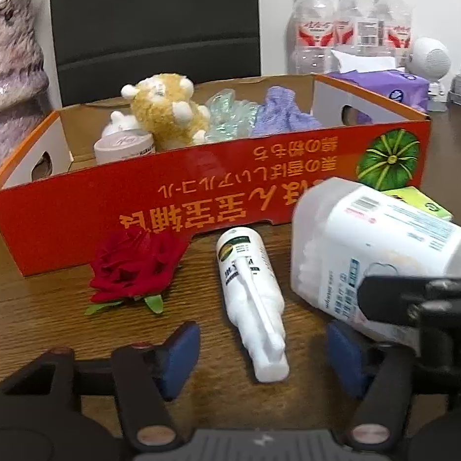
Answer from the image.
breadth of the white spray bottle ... 0.03m
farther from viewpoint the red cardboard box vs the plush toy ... The plush toy
